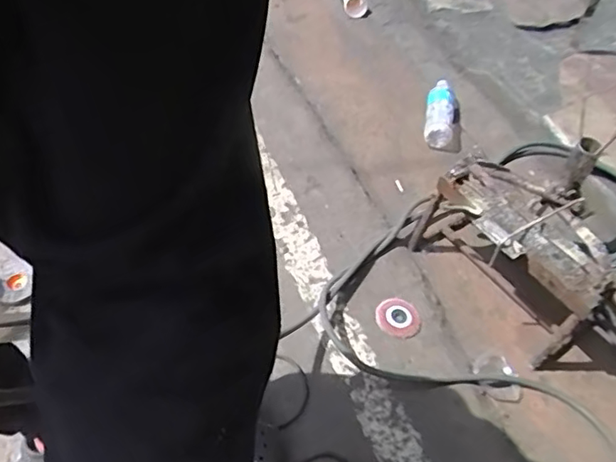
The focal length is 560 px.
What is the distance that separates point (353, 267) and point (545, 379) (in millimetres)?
461

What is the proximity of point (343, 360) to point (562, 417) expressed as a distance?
1.444 ft

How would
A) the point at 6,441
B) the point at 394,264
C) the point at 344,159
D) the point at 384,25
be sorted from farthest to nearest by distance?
the point at 384,25
the point at 344,159
the point at 394,264
the point at 6,441

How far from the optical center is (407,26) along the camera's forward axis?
1706mm

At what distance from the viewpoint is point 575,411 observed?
110.7 centimetres

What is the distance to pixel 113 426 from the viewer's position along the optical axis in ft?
0.789

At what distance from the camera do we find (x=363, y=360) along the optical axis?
3.688 ft

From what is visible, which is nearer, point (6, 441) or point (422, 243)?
point (6, 441)

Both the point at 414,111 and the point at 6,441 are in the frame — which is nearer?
the point at 6,441

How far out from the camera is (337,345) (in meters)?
1.137

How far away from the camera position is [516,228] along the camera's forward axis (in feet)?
3.620

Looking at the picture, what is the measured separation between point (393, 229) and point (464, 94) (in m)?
0.501

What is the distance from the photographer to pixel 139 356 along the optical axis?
0.782ft

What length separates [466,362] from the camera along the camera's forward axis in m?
1.187

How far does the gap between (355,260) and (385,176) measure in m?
0.319

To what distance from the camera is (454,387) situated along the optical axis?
1146 millimetres

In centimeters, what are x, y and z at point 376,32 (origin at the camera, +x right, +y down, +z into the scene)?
(22.0, -63.7, 180.7)

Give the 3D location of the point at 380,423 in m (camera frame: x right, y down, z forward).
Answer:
(0.137, 0.362, 1.057)

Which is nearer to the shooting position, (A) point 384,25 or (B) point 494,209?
(B) point 494,209

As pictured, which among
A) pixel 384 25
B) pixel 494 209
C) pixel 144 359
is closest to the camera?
pixel 144 359

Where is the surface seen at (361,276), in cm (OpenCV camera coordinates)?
(12.2, 10.2, 127.7)

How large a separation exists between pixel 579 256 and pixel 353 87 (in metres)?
0.922

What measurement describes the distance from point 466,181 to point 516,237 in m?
0.156
